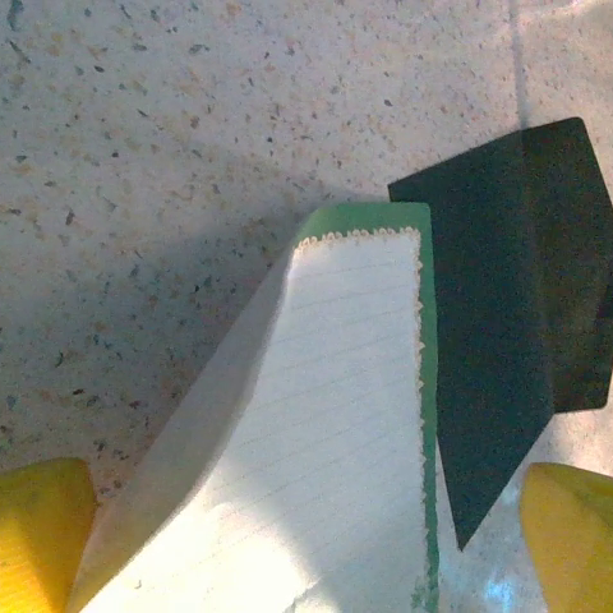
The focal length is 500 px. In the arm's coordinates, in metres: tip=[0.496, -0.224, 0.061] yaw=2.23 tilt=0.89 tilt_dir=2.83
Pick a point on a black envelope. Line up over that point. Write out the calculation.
Black envelope: pixel (534, 267)
Going straight down, the gripper lands at: (188, 443)
Error right in the picture ≈ 0.222 m
Error up in the picture ≈ 0.052 m
Picture right, in the arm's axes = (cos(yaw), sin(yaw)) = (cos(2.23), sin(2.23)) = (-0.612, 0.790)
Picture up, in the arm's axes = (-sin(yaw), cos(yaw)) = (-0.790, -0.612)
Move = error right · picture right + error up · picture up = 0.222 · (-0.612, 0.790) + 0.052 · (-0.790, -0.612) = (-0.177, 0.144) m
Goal = tip + move = (0.496, -0.224) + (-0.177, 0.144) = (0.319, -0.080) m
Distance to move = √((-0.177)² + 0.144²) = 0.228 m
Lined up before the move (within 0.02 m)? 0.228 ≥ 0.02, so no
